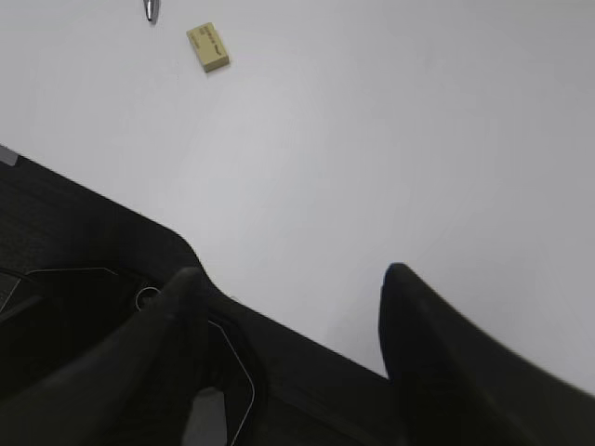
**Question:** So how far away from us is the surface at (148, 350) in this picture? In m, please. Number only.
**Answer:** 0.080

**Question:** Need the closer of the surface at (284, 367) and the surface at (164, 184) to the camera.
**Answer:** surface at (164, 184)

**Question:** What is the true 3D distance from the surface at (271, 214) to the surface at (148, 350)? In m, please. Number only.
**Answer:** 0.251

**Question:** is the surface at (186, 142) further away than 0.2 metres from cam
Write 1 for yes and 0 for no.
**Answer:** 1

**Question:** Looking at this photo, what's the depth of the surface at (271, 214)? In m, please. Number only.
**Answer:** 0.330

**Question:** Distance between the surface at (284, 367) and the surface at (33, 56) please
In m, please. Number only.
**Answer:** 0.754

